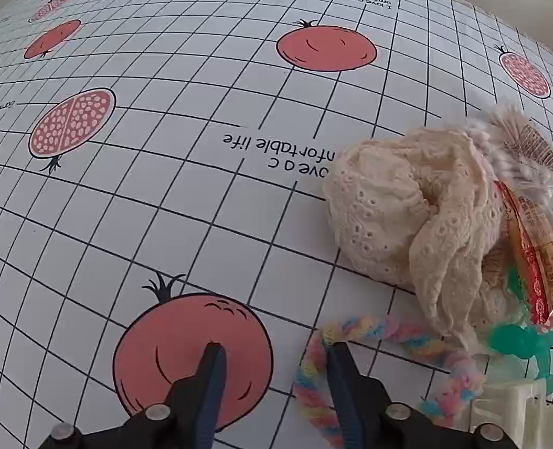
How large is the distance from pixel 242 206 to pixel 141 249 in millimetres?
52

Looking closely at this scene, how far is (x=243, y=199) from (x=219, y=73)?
99mm

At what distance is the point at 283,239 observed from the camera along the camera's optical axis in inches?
5.68

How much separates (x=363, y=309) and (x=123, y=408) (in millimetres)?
115

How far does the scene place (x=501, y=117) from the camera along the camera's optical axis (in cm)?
15.4

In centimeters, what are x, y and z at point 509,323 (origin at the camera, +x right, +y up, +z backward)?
(10.4, -3.9, -11.0)

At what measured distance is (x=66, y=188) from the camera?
0.160 meters

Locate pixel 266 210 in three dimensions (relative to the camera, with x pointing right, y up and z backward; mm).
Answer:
(-5, 7, -150)

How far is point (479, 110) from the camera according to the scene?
0.185 m

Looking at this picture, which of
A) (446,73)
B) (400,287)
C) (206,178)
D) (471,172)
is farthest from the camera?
(446,73)

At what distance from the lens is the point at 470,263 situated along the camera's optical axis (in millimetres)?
98

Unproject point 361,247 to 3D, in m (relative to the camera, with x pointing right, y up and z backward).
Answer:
(0.033, -0.008, -0.122)

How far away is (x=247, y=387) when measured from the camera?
11.8 cm

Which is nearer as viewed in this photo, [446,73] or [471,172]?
[471,172]

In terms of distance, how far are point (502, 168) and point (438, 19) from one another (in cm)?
20.4

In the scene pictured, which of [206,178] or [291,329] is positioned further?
[206,178]

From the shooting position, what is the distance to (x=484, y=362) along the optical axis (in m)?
0.119

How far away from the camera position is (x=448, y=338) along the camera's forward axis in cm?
11.7

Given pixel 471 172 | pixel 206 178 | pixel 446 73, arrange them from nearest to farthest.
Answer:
pixel 471 172
pixel 206 178
pixel 446 73

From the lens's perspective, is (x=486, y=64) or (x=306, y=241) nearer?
(x=306, y=241)

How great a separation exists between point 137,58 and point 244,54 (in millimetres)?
83

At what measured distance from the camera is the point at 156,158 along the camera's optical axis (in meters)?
0.164

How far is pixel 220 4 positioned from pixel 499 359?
327mm
